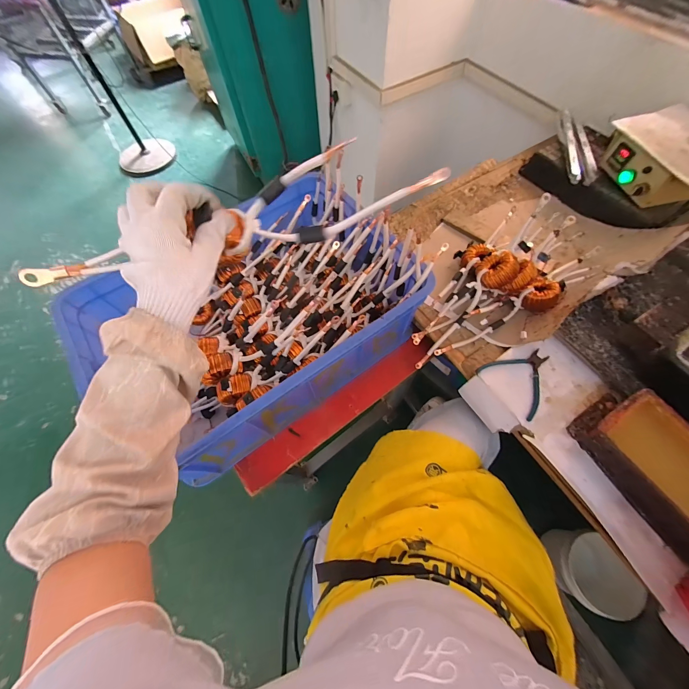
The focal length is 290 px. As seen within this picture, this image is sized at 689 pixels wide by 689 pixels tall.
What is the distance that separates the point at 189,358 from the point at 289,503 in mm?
996

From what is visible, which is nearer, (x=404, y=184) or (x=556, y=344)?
(x=556, y=344)

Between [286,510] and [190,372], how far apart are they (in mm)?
993

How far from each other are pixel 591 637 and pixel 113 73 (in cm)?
353.3

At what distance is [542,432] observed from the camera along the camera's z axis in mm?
516

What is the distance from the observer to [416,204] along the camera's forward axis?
82.7 cm

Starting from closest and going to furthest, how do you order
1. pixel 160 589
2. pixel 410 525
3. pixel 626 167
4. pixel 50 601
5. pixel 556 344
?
pixel 50 601
pixel 410 525
pixel 556 344
pixel 626 167
pixel 160 589

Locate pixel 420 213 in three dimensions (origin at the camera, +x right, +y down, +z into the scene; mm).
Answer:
(210, -360, 796)

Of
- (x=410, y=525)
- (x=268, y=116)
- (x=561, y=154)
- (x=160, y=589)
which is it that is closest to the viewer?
(x=410, y=525)

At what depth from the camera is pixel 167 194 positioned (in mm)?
255

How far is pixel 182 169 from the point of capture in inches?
78.56

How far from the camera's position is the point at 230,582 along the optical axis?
1.06 m

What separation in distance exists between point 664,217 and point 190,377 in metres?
1.17

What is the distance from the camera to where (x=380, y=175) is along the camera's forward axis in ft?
4.24

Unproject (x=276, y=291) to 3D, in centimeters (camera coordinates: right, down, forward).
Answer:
(-14.6, -11.4, 61.7)

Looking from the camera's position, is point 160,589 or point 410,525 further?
point 160,589

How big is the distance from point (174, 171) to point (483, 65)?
1.93 metres

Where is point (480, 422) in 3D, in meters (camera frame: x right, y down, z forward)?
(0.275, 0.158, 0.586)

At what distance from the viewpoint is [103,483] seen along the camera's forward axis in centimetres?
23.0

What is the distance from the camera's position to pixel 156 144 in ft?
6.39

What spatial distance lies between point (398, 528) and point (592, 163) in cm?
97.6

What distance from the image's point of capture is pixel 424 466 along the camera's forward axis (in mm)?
519

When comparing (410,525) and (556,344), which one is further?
(556,344)
